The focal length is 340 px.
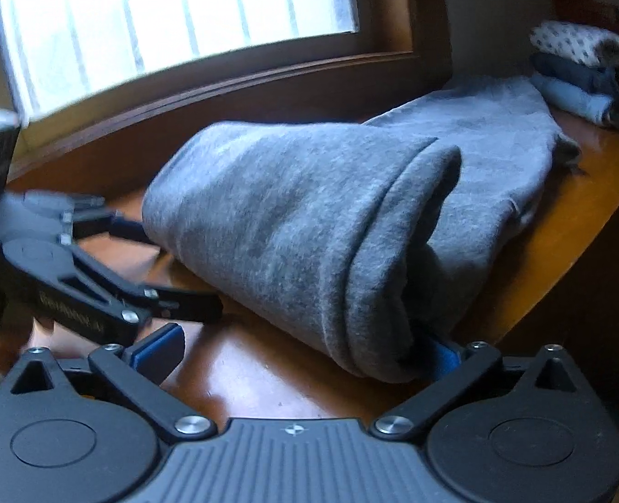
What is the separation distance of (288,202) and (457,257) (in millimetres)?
84

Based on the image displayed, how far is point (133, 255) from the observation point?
23.2 centimetres

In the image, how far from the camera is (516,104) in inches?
15.12

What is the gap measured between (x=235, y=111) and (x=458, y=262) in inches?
12.98

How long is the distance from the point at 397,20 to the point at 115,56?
1.595ft

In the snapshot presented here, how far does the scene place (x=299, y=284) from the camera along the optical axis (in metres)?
0.124

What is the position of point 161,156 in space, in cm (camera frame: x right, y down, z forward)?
(-17.3, -11.1, 36.0)

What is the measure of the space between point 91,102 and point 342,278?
18.63 inches

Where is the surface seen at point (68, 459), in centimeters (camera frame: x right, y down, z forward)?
(-4.2, 3.6, 3.9)

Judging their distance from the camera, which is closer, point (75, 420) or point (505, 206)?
point (75, 420)

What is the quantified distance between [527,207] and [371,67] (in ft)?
1.144

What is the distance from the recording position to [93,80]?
1.288ft

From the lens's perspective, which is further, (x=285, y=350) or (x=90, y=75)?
(x=90, y=75)

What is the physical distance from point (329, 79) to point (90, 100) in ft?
1.119

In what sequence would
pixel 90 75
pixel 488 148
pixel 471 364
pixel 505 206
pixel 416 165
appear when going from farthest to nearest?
pixel 90 75
pixel 488 148
pixel 505 206
pixel 416 165
pixel 471 364

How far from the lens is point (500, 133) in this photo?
291 millimetres

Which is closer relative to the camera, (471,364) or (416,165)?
(471,364)

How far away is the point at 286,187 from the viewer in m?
0.136

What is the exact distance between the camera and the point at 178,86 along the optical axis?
43.0 centimetres

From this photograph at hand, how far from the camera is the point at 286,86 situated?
39.6 cm

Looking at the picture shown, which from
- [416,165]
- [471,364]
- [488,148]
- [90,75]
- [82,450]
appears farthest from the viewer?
[90,75]

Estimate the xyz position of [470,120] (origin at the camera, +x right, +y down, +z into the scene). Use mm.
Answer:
(180, -146, 331)

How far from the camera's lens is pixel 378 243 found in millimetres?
109
